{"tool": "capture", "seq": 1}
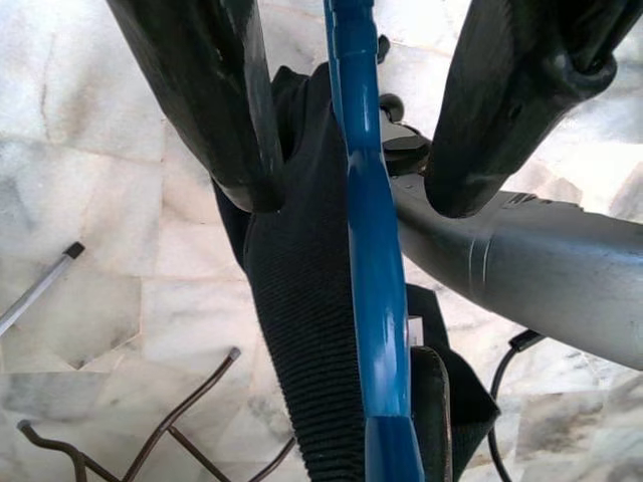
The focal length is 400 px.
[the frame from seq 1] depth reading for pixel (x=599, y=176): 0.942 metres
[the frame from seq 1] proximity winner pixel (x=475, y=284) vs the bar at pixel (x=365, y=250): The bar at pixel (x=365, y=250)
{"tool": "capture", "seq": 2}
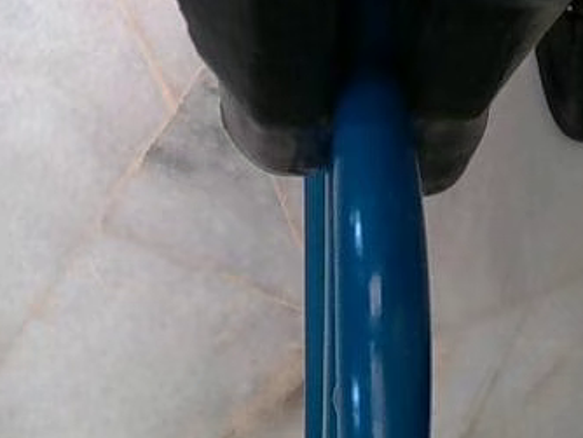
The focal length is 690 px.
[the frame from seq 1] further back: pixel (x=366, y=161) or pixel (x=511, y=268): Pixel (x=511, y=268)
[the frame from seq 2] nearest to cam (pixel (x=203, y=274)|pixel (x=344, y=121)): Pixel (x=344, y=121)
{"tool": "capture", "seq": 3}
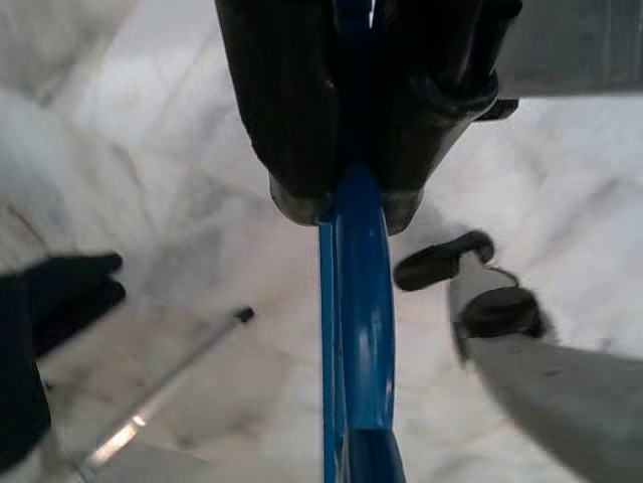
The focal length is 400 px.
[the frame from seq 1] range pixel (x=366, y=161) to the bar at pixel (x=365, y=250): 0.027 metres
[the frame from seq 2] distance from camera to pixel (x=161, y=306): 0.637 metres
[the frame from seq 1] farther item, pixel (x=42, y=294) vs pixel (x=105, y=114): Pixel (x=42, y=294)
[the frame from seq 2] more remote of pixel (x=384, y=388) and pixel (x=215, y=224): Pixel (x=215, y=224)
